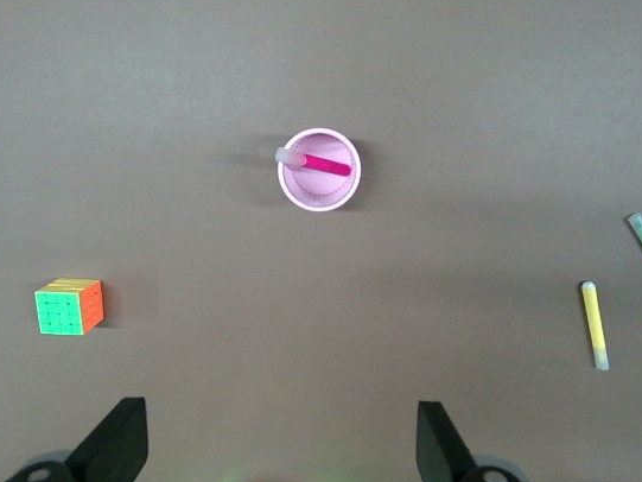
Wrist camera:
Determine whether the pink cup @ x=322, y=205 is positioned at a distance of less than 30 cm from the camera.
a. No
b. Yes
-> a
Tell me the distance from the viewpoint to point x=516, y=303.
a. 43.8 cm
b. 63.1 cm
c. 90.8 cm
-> b
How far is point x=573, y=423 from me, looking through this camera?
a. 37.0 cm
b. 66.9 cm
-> b
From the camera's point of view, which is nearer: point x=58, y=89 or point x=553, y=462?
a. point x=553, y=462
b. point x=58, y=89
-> b
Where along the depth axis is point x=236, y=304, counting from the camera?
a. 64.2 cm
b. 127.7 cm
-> a
